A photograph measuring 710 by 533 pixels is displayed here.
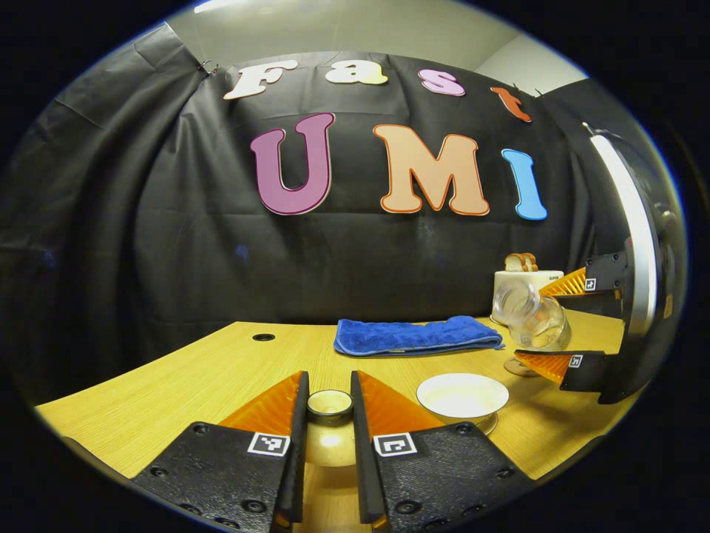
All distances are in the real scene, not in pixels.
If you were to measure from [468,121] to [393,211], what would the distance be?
1.616 feet

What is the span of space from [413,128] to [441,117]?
0.443 ft

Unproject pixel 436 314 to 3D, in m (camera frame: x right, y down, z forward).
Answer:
(0.227, 0.147, 0.614)

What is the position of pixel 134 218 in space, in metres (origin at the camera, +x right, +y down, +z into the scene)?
(-0.498, -0.133, 0.354)

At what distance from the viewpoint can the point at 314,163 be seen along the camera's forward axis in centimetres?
51.8

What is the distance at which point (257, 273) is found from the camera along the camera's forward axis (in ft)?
1.95

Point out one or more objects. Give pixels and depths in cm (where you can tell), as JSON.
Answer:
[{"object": "folded blue towel", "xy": [412, 335], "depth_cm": 40.1}, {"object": "teacup lid", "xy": [331, 405]}, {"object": "water bottle", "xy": [530, 318]}, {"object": "wooden table", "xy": [191, 384], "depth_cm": 21.1}, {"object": "round coaster", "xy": [517, 366], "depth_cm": 27.3}, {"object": "white teacup", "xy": [461, 395]}]

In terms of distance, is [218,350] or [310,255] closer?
[218,350]

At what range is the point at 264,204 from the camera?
1.888ft

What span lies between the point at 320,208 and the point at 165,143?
0.50 meters

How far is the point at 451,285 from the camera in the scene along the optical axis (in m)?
0.61

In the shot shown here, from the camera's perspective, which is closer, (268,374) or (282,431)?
(282,431)

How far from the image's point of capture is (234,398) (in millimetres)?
204

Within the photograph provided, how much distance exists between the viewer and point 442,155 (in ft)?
1.91

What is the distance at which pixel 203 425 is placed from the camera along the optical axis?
5.9cm

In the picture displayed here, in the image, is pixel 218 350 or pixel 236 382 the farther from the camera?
pixel 218 350

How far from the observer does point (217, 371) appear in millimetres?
268

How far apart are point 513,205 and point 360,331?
0.62 m
